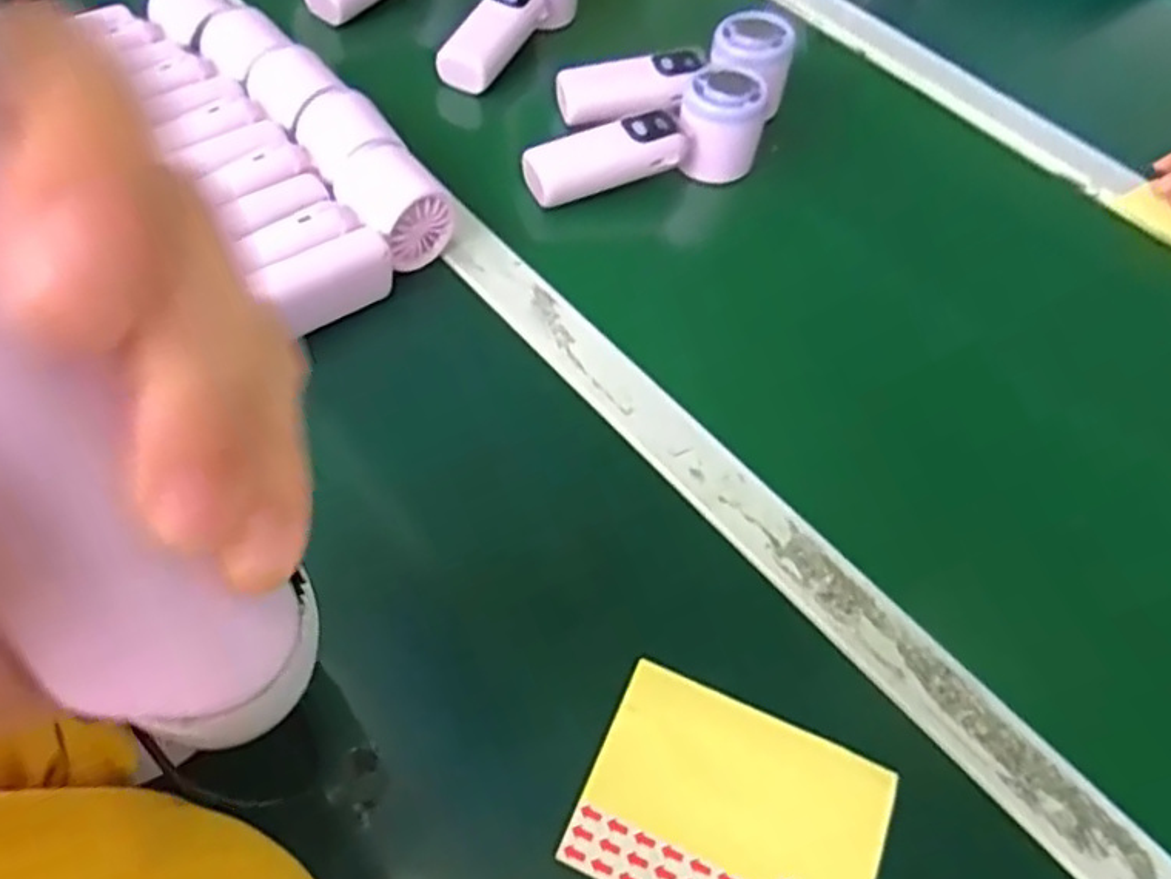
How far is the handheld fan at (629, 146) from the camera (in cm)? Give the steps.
Edge pixels: (537, 204), (768, 98)
Real size ≈ 17.2 cm
Size in the image = √((768 - 537)² + (204 - 98)²) = 254 px
Focal length ≈ 860 px
Distance = focal length × real size / size in the image = 860 × 17.2 / 254 = 58.2 cm
